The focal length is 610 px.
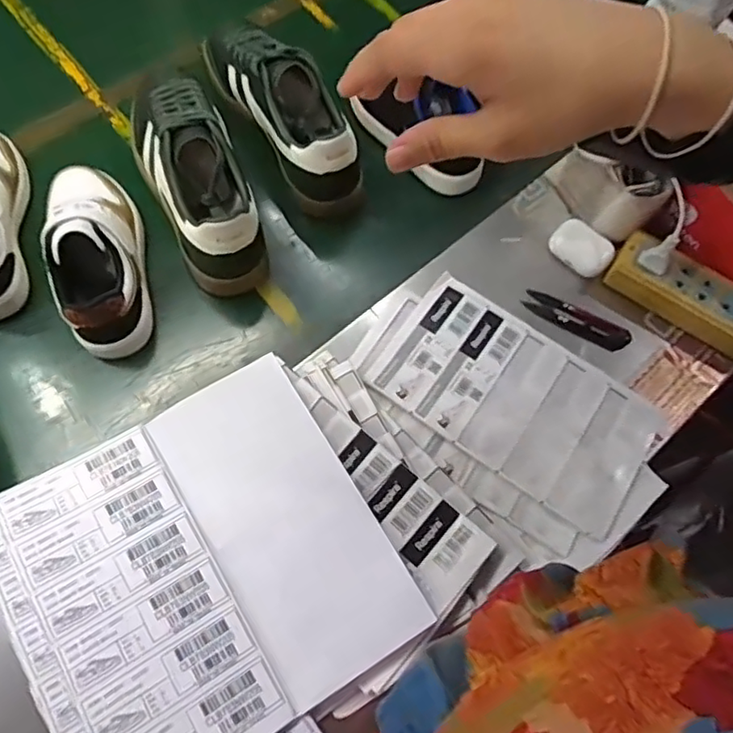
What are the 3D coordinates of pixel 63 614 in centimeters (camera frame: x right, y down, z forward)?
(-21.5, 17.6, 42.9)

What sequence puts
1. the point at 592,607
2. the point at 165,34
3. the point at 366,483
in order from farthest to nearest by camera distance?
the point at 165,34 → the point at 366,483 → the point at 592,607

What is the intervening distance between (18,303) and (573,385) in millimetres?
516

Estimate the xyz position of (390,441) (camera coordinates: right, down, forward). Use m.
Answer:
(0.020, 0.062, 0.500)

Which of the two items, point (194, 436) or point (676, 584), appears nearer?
point (676, 584)

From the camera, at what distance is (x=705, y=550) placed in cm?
118.1

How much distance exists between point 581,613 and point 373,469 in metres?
0.193

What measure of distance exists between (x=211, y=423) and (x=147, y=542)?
10.3 cm

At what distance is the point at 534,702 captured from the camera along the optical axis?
29.0cm

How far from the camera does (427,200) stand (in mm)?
646

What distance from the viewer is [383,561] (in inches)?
17.90

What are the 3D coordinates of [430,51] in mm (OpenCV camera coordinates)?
(29, -142, 273)

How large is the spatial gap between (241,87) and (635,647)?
591 millimetres

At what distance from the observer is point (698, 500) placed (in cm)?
118.3

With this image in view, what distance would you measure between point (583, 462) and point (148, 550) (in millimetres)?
358

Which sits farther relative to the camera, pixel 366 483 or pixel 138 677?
pixel 366 483

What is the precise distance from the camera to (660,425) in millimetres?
542

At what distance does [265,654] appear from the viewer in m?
0.435

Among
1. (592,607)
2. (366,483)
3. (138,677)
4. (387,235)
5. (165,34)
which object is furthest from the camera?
(165,34)

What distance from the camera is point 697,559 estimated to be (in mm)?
1184

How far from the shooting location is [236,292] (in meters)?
0.579

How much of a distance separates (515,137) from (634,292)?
14.07 inches

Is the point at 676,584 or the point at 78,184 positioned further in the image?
the point at 78,184
